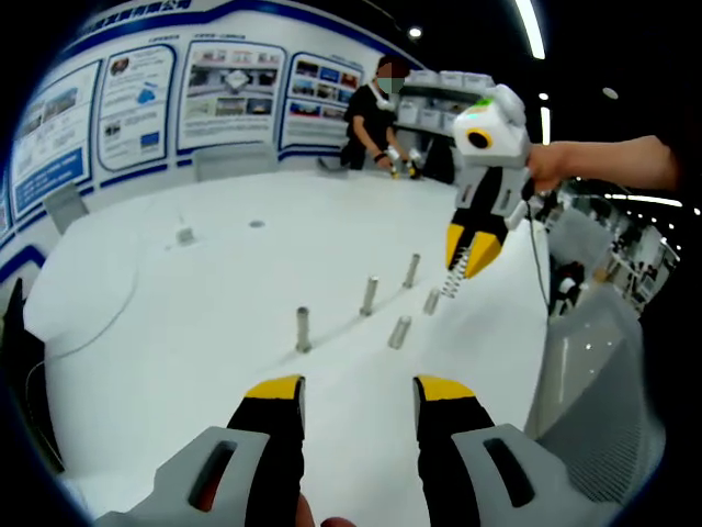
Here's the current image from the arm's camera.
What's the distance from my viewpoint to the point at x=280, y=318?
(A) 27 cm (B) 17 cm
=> A
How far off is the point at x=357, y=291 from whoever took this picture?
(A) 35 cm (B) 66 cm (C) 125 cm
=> A
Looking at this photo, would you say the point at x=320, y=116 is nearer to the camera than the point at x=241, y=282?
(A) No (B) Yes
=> A
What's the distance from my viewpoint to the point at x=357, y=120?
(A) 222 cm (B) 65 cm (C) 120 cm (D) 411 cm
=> C
